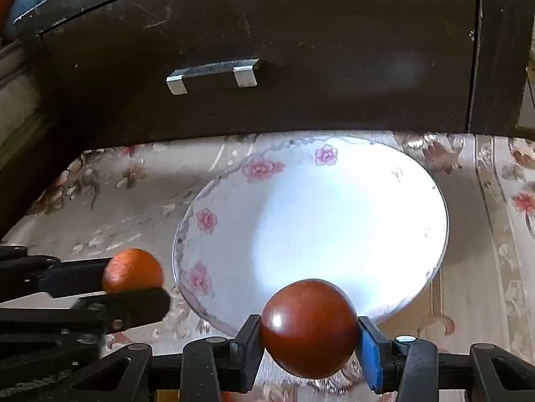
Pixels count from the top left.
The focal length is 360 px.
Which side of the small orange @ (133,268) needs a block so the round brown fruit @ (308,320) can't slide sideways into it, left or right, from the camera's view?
Right.
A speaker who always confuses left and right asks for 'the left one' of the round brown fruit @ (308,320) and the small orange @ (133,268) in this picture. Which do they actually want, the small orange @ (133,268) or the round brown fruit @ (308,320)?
The round brown fruit.
